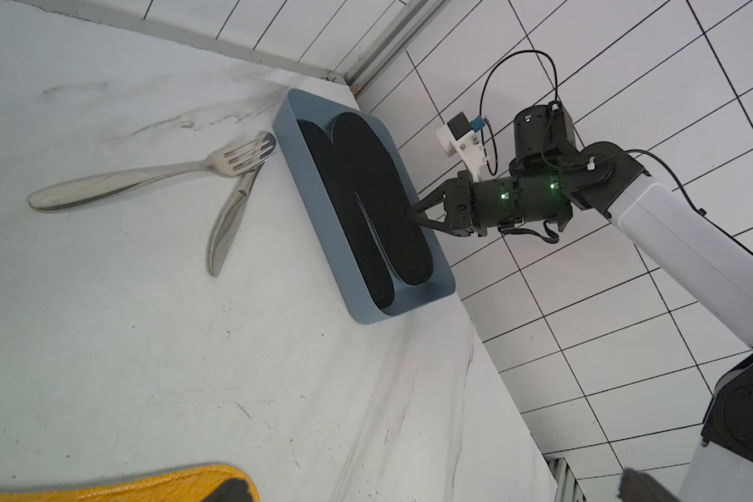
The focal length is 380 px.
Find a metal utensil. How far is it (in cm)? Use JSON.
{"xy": [230, 161], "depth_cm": 36.4}
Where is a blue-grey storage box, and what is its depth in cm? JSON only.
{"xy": [301, 107], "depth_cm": 45.3}
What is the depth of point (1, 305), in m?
0.206
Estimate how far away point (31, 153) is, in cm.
24.4
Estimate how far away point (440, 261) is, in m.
0.546
